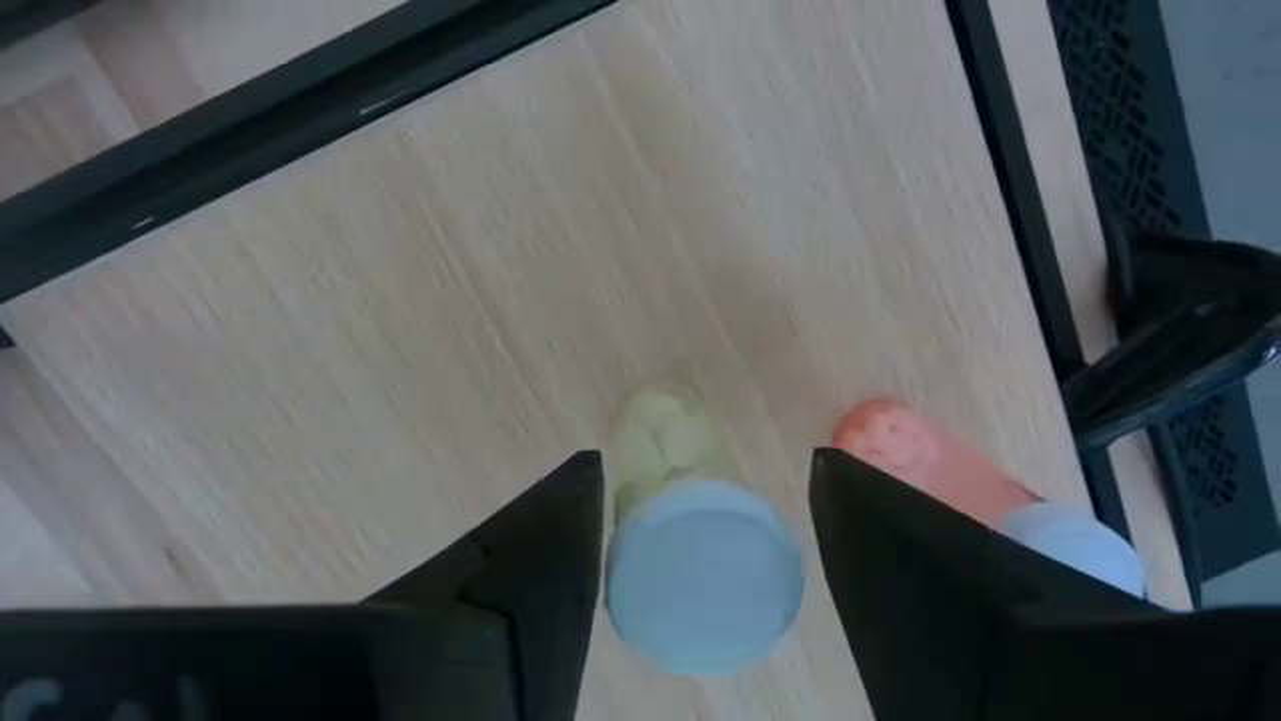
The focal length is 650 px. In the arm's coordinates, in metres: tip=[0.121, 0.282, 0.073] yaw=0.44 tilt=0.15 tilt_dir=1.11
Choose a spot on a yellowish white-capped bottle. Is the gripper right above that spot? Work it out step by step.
Yellowish white-capped bottle: pixel (689, 551)
Where the gripper would land: (706, 480)
Error right in the picture ≈ -0.008 m
Error up in the picture ≈ 0.002 m
Picture right, in the arm's axes = (cos(yaw), sin(yaw)) = (cos(0.44), sin(0.44)) = (0.905, 0.426)
Picture up, in the arm's axes = (-sin(yaw), cos(yaw)) = (-0.426, 0.905)
Move = error right · picture right + error up · picture up = -0.008 · (0.905, 0.426) + 0.002 · (-0.426, 0.905) = (-0.008, -0.002) m
New position = tip + move = (0.121, 0.282) + (-0.008, -0.002) = (0.113, 0.280) m
Distance to move = √((-0.008)² + (-0.002)²) = 0.008 m
Lined up (within 0.02 m)? 0.008 < 0.02, so yes
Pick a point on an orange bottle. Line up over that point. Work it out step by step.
Orange bottle: pixel (941, 471)
Where the gripper would land: (706, 480)
Error right in the picture ≈ 0.059 m
Error up in the picture ≈ -0.013 m
Picture right, in the arm's axes = (cos(yaw), sin(yaw)) = (cos(0.44), sin(0.44)) = (0.905, 0.426)
Picture up, in the arm's axes = (-sin(yaw), cos(yaw)) = (-0.426, 0.905)
Move = error right · picture right + error up · picture up = 0.059 · (0.905, 0.426) + (-0.013) · (-0.426, 0.905) = (0.059, 0.013) m
New position = tip + move = (0.121, 0.282) + (0.059, 0.013) = (0.180, 0.295) m
Distance to move = √(0.059² + 0.013²) = 0.060 m
Lined up before moving (within 0.02 m)? 0.060 ≥ 0.02, so no
